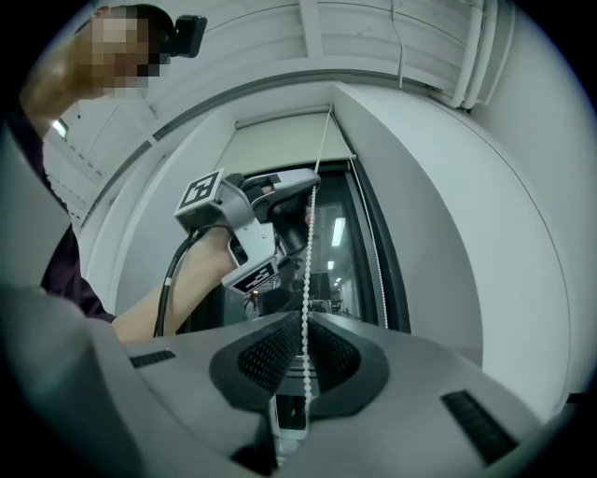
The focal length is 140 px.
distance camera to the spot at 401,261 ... 35.3 centimetres.
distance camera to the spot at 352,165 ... 57.4 centimetres.
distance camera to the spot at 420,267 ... 26.9 centimetres.
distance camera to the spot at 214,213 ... 14.7 centimetres.
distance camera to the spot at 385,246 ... 39.4 centimetres.
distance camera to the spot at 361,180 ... 51.5 centimetres.
